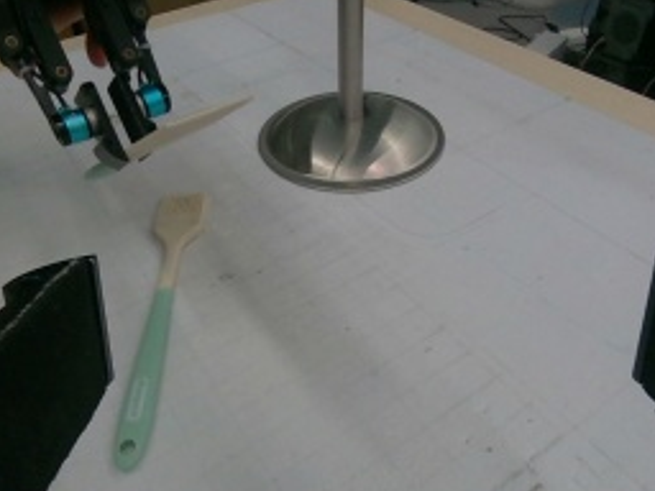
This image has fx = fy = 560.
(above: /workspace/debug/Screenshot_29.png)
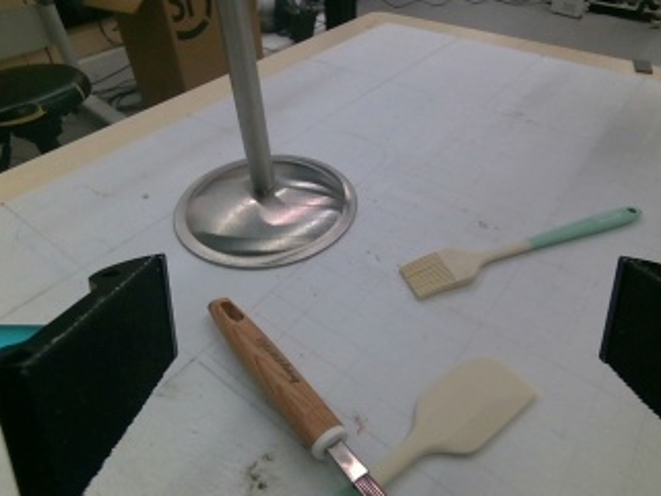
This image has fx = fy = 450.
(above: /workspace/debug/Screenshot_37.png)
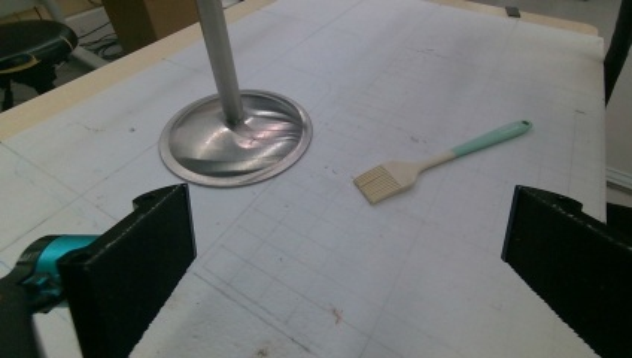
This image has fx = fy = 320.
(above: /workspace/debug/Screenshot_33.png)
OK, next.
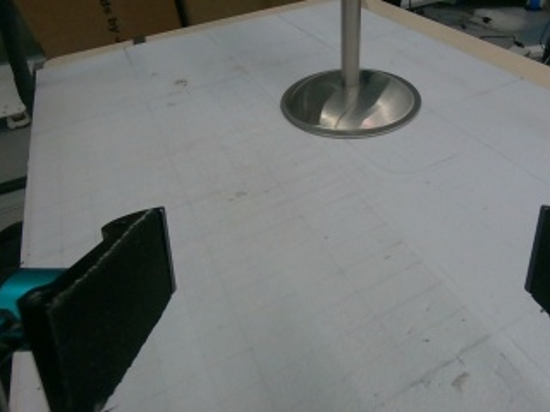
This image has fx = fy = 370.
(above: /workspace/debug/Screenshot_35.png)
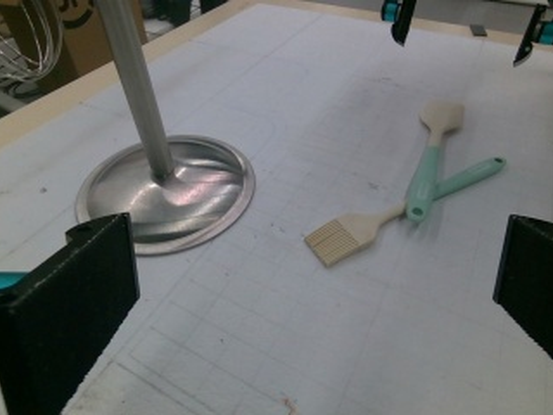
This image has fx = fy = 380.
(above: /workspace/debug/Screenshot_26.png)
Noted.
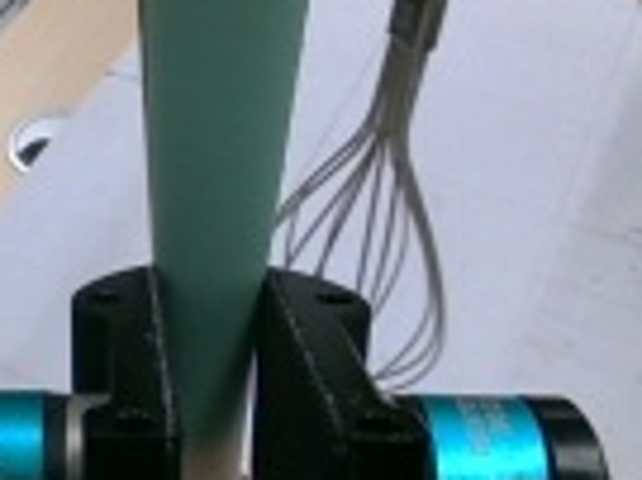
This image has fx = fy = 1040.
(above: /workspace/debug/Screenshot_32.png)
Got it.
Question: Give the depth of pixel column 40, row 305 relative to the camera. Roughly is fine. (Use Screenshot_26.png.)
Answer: It's roughly 61 millimetres from the lens.

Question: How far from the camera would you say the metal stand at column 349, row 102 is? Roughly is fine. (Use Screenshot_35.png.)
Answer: 374 millimetres from the camera.

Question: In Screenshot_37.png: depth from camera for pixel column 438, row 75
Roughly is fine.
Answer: Somewhere near 556 millimetres.

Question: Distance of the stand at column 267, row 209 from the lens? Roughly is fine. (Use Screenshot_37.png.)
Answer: I'd say 362 millimetres.

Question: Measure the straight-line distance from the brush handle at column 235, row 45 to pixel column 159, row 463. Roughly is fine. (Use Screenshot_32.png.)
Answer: I get 35 millimetres.

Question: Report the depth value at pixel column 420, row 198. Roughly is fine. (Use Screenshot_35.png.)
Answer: It's roughly 275 millimetres from the lens.

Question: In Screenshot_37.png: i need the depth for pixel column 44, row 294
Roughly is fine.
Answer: Looks like 311 millimetres.

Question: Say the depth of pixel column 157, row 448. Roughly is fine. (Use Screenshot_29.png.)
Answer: That's 254 millimetres.

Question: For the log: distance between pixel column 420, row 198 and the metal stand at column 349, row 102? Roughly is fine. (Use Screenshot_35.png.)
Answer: Approximately 144 millimetres.

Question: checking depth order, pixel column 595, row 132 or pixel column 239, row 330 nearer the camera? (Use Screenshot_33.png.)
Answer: Pixel column 239, row 330, it seems.

